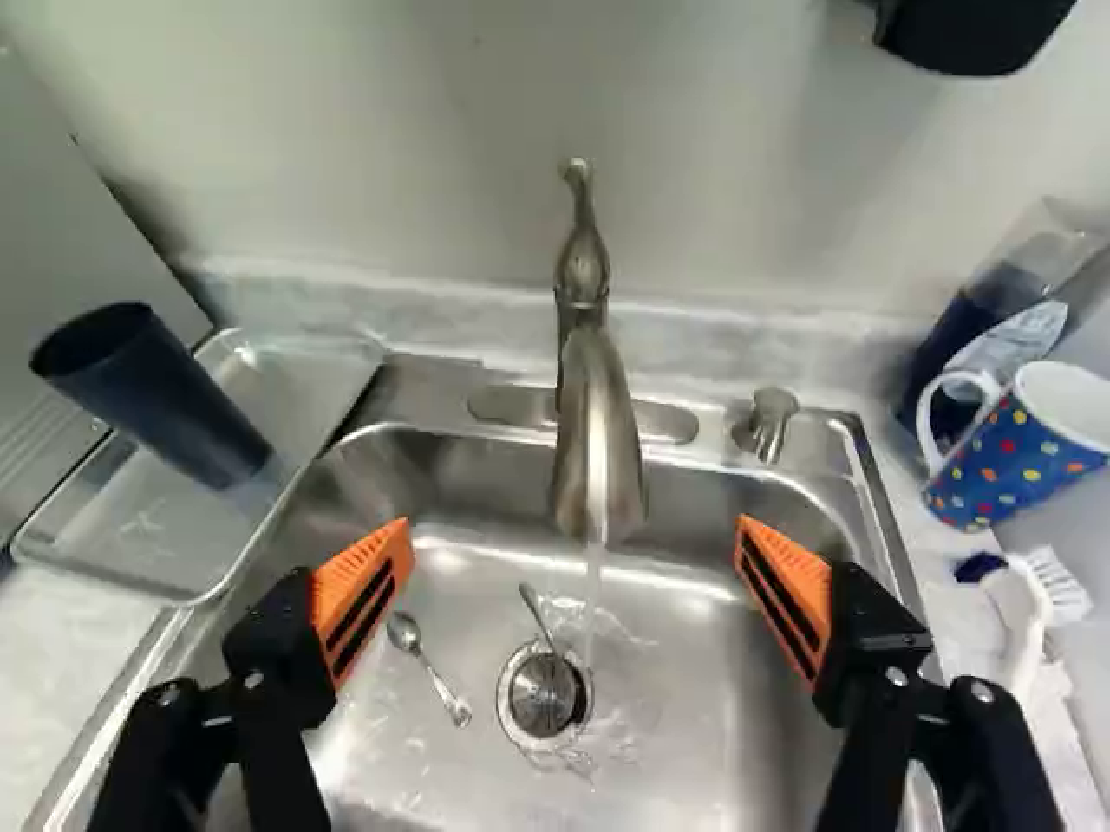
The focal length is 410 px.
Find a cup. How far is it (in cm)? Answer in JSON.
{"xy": [162, 399], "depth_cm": 32.3}
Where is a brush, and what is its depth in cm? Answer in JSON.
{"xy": [1024, 607], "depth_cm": 31.6}
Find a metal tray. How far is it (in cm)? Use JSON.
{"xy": [148, 522], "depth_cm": 38.7}
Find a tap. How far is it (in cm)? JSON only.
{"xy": [594, 435], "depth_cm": 20.7}
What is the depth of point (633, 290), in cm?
45.5
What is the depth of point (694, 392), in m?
0.49
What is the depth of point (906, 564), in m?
0.37
